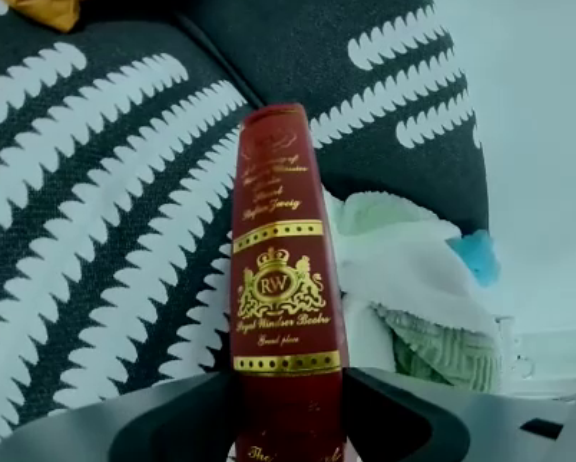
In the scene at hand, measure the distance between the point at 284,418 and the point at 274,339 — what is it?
0.033 m

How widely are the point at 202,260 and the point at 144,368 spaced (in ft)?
0.344

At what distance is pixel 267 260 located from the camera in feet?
0.293

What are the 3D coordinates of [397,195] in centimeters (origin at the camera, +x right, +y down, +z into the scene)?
(19.5, -6.7, 36.6)

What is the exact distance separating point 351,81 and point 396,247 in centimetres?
24.1

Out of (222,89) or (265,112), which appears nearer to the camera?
(265,112)

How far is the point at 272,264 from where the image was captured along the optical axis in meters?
0.088

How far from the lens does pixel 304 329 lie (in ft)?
0.251

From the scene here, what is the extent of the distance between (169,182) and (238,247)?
0.440 feet

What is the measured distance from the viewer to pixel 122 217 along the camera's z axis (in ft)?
0.484

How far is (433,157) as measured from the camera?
0.309 m

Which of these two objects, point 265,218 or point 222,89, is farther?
point 222,89

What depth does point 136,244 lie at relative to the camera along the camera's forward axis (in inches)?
5.95

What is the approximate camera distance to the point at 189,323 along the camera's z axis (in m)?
0.165

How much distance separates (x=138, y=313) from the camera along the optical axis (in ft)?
0.451

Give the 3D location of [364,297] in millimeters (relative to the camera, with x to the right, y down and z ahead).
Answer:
(103, 87, 268)

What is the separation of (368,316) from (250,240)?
0.248 metres

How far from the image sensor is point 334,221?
313 mm

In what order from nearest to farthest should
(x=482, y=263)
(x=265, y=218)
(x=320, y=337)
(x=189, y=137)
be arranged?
(x=320, y=337)
(x=265, y=218)
(x=189, y=137)
(x=482, y=263)

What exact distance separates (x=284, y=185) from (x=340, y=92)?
0.833 feet

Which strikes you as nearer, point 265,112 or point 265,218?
point 265,218

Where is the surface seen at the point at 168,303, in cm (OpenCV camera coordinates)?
(-9.9, 5.7, 15.7)

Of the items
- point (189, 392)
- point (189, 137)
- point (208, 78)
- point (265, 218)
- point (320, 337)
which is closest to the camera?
point (189, 392)
